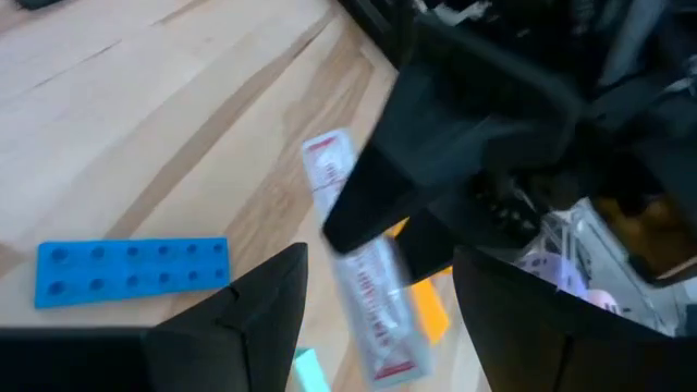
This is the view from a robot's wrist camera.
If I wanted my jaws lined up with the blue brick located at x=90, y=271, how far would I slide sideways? Around 14.5 cm left.
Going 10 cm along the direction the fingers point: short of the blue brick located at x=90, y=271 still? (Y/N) N
